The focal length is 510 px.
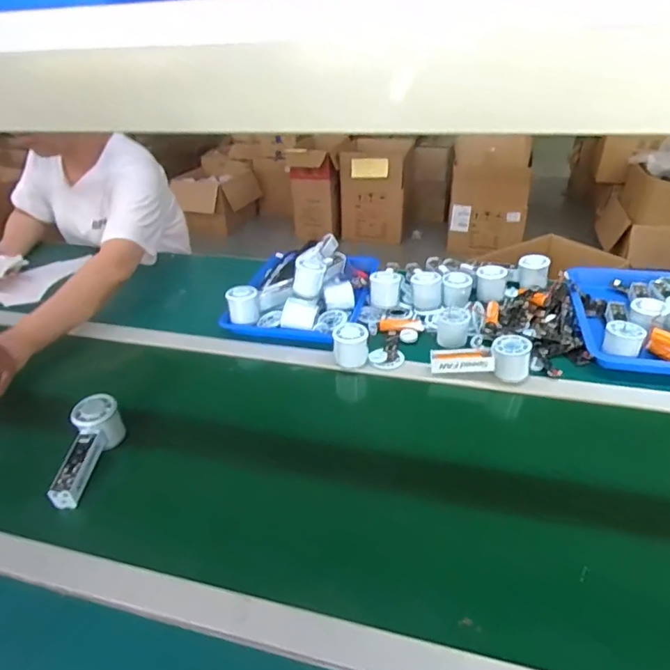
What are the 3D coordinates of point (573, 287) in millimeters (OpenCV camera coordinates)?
(451, -89, 962)

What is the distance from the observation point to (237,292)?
919mm

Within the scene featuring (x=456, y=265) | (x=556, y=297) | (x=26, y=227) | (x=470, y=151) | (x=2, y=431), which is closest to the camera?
(x=2, y=431)

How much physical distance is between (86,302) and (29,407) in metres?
0.25

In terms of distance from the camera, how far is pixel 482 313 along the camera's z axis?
0.91 metres

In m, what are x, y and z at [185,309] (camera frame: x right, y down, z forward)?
(-0.323, -0.055, 1.101)

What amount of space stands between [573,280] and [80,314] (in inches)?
37.67

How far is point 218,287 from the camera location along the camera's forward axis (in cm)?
115.3

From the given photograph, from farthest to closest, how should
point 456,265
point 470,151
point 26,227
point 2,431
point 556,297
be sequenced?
1. point 470,151
2. point 26,227
3. point 456,265
4. point 556,297
5. point 2,431

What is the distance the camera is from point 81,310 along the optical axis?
971 mm

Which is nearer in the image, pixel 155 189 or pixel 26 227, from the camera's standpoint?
pixel 155 189

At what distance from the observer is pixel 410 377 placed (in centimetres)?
82.9

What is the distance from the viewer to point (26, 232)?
1.33m

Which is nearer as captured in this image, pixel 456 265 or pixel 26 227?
pixel 456 265

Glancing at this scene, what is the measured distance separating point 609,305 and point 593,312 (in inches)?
1.89

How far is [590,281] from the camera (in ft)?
3.25

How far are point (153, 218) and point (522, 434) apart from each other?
2.855 feet

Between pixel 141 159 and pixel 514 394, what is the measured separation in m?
0.91

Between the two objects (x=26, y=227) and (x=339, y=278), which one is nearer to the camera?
(x=339, y=278)

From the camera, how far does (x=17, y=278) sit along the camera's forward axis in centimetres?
111.2

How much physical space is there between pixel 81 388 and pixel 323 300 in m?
0.44

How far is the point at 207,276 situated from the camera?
1147 mm

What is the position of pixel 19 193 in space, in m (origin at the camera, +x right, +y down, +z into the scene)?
(-0.788, -0.352, 1.270)
